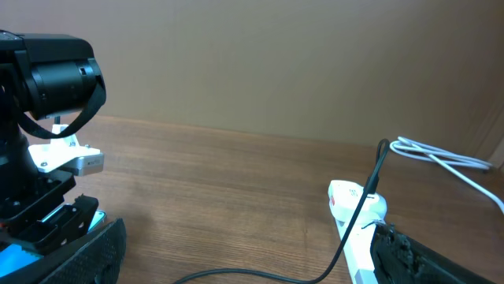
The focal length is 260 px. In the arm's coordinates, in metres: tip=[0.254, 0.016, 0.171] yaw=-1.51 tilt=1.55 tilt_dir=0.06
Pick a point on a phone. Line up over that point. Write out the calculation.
Phone: at (16, 259)
Where the gripper would land: below the image
Offset right in the image ≈ -0.222 m
Offset up in the image ≈ 0.109 m
Image right, in the arm's axes = (cos(yaw), sin(yaw)) = (cos(-1.51), sin(-1.51)) = (0.061, -0.998)
Image up, in the arm's axes = (-sin(yaw), cos(yaw)) = (0.998, 0.061)
Move = offset right * image right + offset up * image up = -0.222 * (0.061, -0.998) + 0.109 * (0.998, 0.061) = (0.095, 0.228) m
Target = tip + move = (0.254, 0.016) + (0.095, 0.228) = (0.349, 0.244) m
Length of the move = sqrt(0.095^2 + 0.228^2) = 0.247 m
Already lined up (within 0.02 m)? 0.247 >= 0.02, so no
